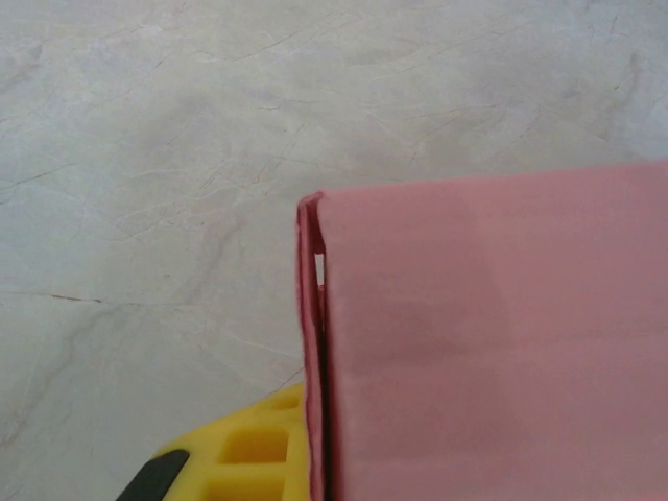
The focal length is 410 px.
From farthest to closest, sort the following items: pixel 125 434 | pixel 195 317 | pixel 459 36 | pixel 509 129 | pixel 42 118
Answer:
pixel 459 36
pixel 509 129
pixel 42 118
pixel 195 317
pixel 125 434

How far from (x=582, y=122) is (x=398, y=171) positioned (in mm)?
120

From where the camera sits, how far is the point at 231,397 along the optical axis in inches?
5.42

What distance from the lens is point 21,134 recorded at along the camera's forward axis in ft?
0.579

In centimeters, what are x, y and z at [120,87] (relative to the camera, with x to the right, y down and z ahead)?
(-10.0, -8.0, 19.6)

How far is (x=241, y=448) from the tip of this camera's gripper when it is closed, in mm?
27

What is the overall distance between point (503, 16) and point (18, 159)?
0.289 metres

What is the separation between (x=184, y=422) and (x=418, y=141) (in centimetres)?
16.0

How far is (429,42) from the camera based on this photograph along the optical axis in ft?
0.800

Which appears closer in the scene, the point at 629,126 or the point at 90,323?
the point at 90,323

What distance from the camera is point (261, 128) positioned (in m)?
0.195

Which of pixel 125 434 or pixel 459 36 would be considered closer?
pixel 125 434

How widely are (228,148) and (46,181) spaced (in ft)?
0.247

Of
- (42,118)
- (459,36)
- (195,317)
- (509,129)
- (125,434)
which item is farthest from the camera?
(459,36)

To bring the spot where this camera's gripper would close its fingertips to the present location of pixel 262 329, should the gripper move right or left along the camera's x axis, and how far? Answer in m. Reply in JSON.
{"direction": "left", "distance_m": 0.025}

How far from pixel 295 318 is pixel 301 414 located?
8.1cm

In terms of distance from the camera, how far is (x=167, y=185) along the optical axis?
0.174m

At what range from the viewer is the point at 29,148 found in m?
0.174

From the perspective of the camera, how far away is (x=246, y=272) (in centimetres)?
15.9

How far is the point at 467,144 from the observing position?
0.680 ft

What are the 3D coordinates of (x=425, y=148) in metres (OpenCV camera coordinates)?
(0.048, -0.051, 0.202)

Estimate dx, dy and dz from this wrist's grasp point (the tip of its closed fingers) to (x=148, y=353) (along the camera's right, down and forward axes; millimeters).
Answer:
(-63, 0, 48)

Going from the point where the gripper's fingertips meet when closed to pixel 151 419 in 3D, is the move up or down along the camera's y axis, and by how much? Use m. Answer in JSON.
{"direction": "down", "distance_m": 0.019}

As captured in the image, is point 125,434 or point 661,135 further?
point 661,135

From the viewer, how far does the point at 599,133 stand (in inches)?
8.84

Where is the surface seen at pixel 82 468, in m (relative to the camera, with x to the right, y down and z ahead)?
(-0.074, 0.066, 0.123)

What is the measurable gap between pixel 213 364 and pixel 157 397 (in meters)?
0.020
